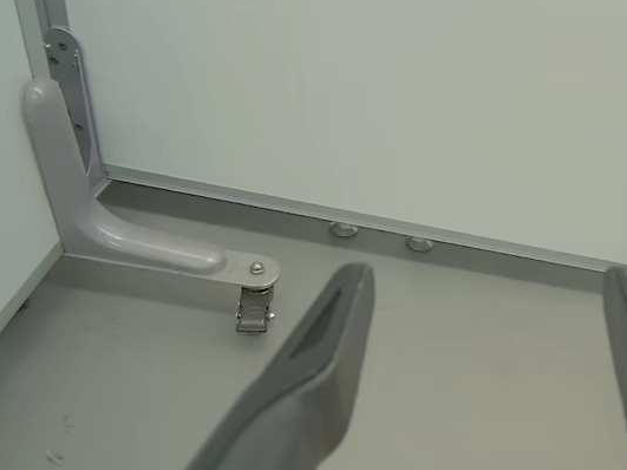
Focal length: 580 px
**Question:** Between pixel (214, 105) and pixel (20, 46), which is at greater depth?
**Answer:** Pixel (214, 105)

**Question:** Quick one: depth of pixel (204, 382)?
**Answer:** 63.0cm

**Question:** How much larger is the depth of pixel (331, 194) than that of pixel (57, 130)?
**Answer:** 14.5cm

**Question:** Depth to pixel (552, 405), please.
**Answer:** 61.3cm

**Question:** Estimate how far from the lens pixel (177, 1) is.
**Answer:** 59.8cm

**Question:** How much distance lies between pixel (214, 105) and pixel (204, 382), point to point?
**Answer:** 28.9cm

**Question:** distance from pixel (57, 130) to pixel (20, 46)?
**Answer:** 7.2cm

